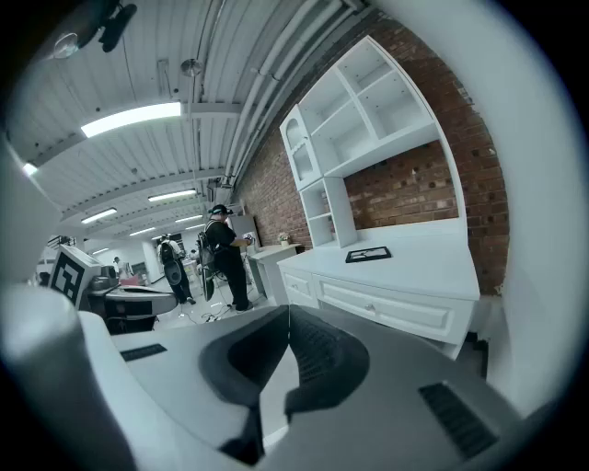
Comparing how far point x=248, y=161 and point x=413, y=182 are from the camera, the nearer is point x=413, y=182.
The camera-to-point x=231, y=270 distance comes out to 1.65 m.
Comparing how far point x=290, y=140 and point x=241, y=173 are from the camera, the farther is point x=241, y=173.
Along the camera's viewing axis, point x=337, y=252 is 0.83 m out.
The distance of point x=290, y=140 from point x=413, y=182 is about 0.99 m.
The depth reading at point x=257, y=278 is 2.19 m.
